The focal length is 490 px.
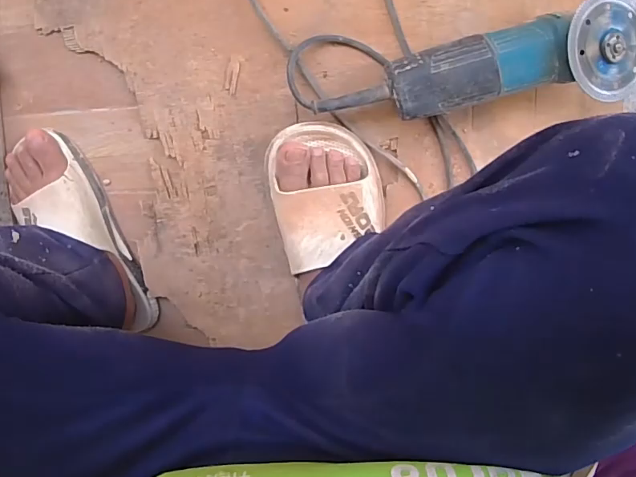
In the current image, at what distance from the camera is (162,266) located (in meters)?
0.566

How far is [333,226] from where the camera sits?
19.44 inches

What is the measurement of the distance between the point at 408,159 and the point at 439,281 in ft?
1.027

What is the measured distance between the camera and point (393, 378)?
249mm

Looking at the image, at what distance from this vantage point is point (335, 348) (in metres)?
0.319

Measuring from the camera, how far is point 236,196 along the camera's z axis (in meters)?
0.535

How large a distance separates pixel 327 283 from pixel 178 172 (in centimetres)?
20.6

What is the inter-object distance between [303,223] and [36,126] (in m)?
0.328

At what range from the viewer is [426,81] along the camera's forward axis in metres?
0.415

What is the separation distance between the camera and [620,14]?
1.207ft

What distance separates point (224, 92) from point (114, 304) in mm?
256

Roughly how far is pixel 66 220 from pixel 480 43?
17.97 inches

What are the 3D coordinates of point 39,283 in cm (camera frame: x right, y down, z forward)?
(-22.3, 4.3, 35.4)

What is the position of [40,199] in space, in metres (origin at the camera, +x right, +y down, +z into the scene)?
(-0.307, -0.037, 0.486)

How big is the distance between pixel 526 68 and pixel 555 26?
52 millimetres

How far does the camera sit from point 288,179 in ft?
1.615

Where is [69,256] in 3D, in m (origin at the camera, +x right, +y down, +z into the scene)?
(-0.245, 0.024, 0.446)

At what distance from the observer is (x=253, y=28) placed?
0.444 meters
